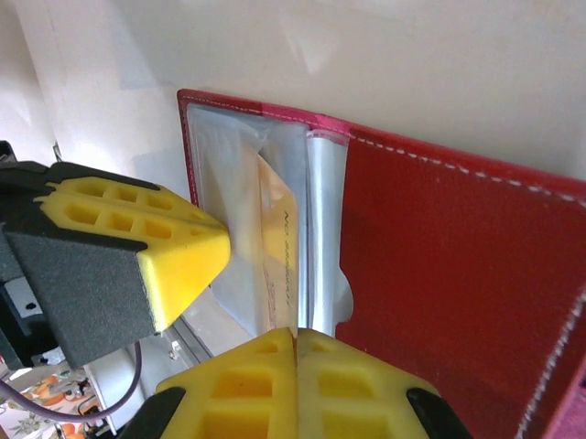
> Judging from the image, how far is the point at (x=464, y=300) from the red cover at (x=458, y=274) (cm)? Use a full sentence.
Measured in 3D, the distance from the point at (x=464, y=300) to the red cover at (x=458, y=274) is 0.6 centimetres.
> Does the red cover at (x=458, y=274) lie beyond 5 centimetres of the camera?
yep
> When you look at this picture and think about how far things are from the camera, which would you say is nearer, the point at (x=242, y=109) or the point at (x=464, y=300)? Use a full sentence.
Looking at the point at (x=242, y=109) and the point at (x=464, y=300), what sits nearer the lens is the point at (x=464, y=300).
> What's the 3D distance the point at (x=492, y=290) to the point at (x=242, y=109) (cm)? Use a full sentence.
The distance separating the point at (x=492, y=290) and the point at (x=242, y=109) is roughly 9.5 centimetres.
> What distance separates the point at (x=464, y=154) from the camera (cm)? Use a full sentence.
From the viewpoint of this photo, the point at (x=464, y=154) is 7.1 centimetres away.
